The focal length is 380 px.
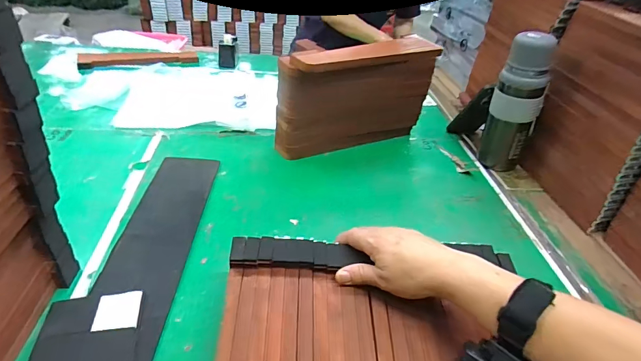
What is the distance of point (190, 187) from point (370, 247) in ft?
1.11

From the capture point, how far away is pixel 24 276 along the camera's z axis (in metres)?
0.38

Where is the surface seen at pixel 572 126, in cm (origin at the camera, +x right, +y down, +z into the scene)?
(42.4, -9.2, 63.8)

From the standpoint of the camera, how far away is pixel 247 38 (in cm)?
232.6

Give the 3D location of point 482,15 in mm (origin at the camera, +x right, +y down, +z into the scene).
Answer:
(426, -432, 996)

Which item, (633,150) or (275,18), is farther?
(275,18)

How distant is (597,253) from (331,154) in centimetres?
46.8

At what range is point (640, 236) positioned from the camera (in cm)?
54.2

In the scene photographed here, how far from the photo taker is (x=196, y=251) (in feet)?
1.68

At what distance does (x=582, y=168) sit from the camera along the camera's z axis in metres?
0.62

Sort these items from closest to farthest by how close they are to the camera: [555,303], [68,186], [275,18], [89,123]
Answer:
[555,303], [68,186], [89,123], [275,18]

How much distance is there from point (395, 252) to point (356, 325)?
0.09 metres

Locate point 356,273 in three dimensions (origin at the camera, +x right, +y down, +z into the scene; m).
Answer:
(0.038, 0.101, 0.411)

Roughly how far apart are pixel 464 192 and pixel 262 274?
0.42 meters

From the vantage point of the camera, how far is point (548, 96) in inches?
27.51

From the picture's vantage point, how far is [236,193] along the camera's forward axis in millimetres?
615

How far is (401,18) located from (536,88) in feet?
2.62

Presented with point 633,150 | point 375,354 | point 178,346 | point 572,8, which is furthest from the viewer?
point 572,8

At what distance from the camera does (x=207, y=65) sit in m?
1.05

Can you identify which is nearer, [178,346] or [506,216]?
[178,346]

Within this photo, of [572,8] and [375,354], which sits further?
[572,8]

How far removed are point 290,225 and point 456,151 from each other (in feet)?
1.40

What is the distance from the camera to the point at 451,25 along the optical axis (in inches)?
42.99
